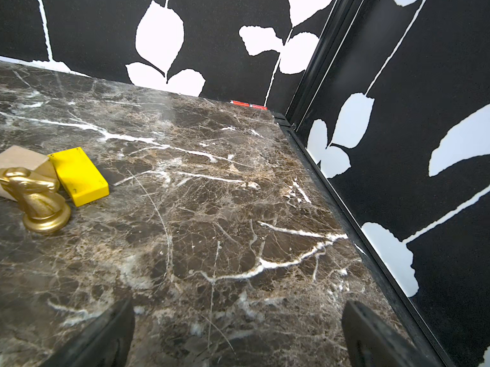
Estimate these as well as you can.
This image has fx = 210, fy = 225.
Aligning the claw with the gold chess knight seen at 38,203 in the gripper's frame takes 144 millimetres left and 9 millimetres up.
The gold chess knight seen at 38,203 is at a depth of 155 millimetres.
